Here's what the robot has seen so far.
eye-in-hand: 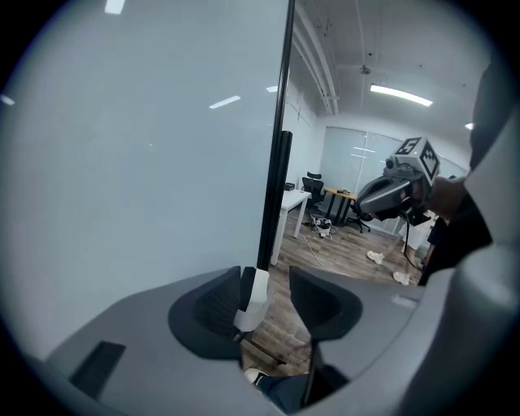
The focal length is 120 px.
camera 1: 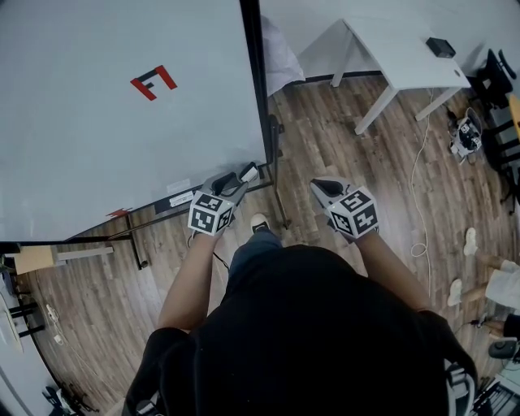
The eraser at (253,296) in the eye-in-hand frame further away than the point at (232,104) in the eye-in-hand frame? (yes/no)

yes

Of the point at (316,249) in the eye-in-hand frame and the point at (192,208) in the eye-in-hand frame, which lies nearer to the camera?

point at (192,208) in the eye-in-hand frame

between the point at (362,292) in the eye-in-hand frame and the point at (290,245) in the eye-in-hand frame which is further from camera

point at (290,245) in the eye-in-hand frame

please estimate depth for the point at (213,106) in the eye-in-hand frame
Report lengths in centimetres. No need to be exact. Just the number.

8

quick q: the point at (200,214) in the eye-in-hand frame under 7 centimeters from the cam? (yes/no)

no

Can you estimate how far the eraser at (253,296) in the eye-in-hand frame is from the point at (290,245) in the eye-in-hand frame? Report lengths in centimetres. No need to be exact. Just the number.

177

